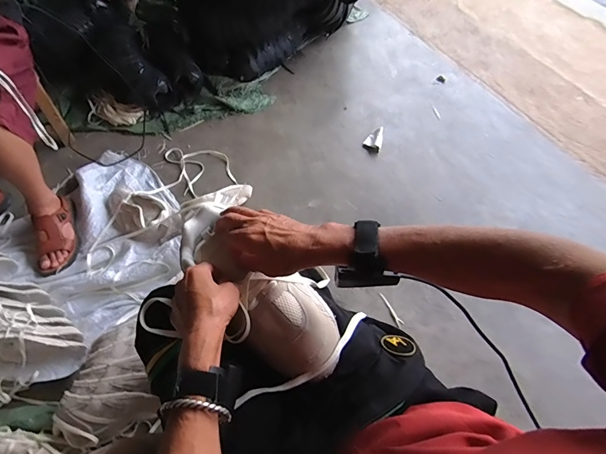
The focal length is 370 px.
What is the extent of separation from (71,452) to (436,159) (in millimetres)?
1464

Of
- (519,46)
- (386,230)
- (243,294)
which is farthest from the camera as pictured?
(519,46)

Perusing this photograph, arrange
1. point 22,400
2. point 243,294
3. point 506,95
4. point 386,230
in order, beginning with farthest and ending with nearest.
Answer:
point 506,95, point 22,400, point 243,294, point 386,230

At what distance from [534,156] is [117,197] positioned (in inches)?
61.81

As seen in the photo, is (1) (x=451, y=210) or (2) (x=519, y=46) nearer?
(1) (x=451, y=210)

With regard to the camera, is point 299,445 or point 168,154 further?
point 168,154

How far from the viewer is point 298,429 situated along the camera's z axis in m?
0.435

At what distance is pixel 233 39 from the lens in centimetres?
154.4

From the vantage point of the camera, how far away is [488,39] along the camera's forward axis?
2048 millimetres

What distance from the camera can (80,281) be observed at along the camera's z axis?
1055mm

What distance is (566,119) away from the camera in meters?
1.680

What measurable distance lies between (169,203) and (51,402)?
682 millimetres

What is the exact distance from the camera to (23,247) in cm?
113.6

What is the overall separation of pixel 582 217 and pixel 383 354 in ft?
3.945

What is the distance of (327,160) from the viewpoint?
144.8cm

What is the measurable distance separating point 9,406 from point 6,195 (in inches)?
29.68

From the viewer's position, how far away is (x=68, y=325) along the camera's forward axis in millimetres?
960

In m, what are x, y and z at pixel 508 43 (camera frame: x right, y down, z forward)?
(1.050, -0.952, 2.016)

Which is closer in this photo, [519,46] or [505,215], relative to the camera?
[505,215]

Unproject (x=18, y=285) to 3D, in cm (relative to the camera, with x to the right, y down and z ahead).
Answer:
(-83.5, 17.3, 99.0)

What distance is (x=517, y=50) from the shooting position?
6.514 ft

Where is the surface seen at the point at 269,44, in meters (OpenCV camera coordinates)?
(-0.156, -0.811, 1.613)

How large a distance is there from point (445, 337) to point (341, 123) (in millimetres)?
944
